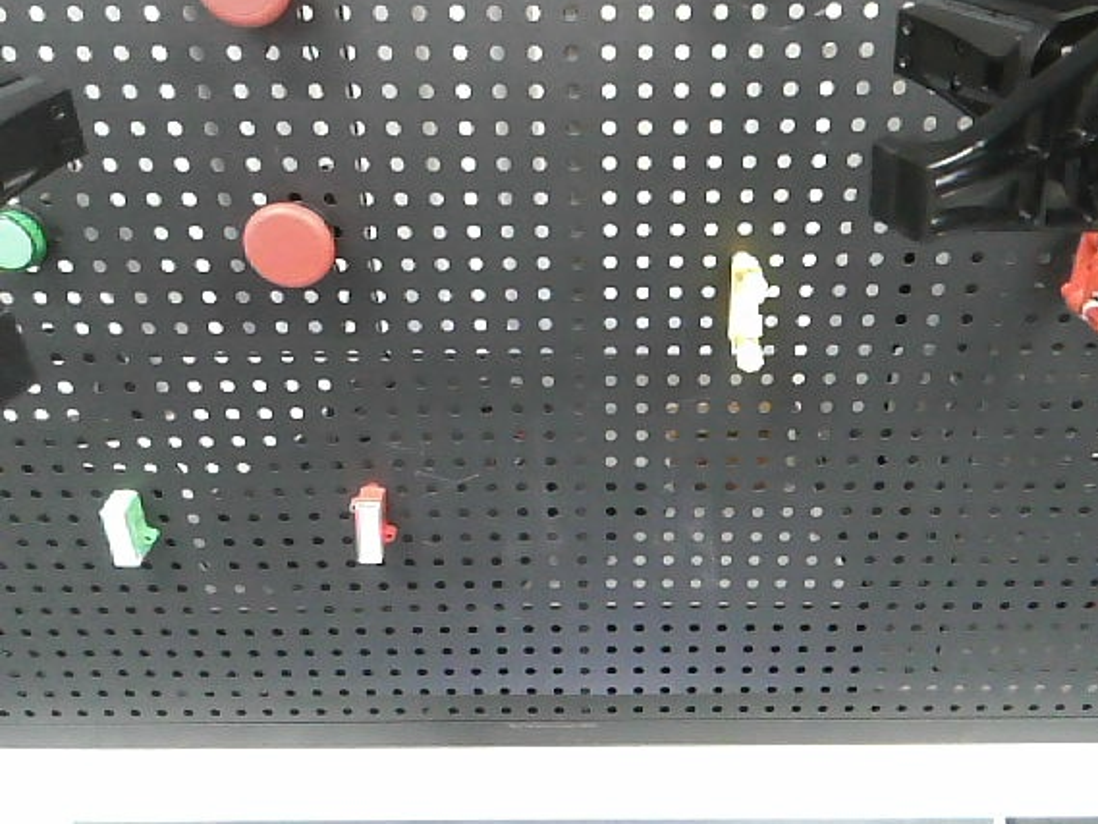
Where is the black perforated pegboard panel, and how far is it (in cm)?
(440, 340), 46.4 cm
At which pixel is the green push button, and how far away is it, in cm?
(26, 247), 42.7 cm
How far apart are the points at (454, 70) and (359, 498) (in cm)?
22.4
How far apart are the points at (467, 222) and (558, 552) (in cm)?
19.0
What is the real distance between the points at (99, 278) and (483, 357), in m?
0.18
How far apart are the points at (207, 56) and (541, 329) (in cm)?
18.7
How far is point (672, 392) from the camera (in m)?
0.48
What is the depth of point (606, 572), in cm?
52.8
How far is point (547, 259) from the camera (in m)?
0.45
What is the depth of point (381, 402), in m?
0.48
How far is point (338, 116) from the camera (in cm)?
41.7
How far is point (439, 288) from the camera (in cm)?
45.0
